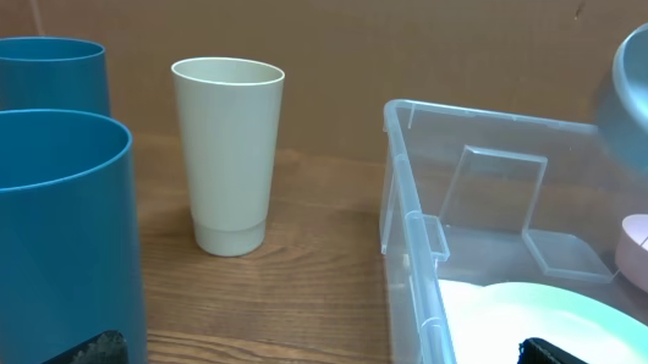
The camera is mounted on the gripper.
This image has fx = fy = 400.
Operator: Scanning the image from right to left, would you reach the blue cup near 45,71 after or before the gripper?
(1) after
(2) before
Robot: (1)
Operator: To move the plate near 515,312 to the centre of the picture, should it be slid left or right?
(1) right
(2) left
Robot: (2)
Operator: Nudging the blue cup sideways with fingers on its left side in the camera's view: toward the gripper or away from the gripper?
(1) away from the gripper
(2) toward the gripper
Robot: (2)
